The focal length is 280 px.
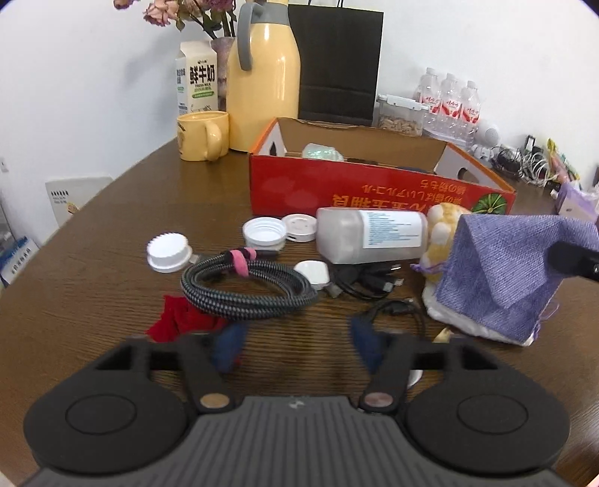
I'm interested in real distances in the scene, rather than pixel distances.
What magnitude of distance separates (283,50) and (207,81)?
0.630 feet

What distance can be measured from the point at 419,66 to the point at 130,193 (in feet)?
2.371

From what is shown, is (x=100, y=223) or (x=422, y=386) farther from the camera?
(x=100, y=223)

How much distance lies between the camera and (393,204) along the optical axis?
28.9 centimetres

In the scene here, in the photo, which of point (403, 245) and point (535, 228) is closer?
point (535, 228)

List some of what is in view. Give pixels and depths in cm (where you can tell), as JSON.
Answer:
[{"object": "plush toy", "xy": [446, 225], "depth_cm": 20.6}, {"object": "red fabric rose", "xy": [180, 318], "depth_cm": 17.7}, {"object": "coiled cable", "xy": [247, 285]}, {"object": "frosted bottle", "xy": [371, 234], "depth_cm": 20.4}, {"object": "table", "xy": [94, 262], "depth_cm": 22.7}]

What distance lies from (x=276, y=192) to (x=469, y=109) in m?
0.635

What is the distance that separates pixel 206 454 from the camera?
4.0cm

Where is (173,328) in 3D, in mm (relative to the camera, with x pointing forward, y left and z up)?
(173, 85, -53)

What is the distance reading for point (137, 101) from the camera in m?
0.648

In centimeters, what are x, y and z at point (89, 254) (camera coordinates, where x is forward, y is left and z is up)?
(23.6, 22.1, -0.4)

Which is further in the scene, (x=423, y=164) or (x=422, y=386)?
(x=423, y=164)

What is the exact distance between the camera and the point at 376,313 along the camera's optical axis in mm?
198

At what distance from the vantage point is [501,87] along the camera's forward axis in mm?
547

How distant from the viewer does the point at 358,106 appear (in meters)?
0.551

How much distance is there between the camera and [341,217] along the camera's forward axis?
0.205 meters

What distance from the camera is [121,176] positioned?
405 mm

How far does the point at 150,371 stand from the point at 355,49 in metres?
0.639
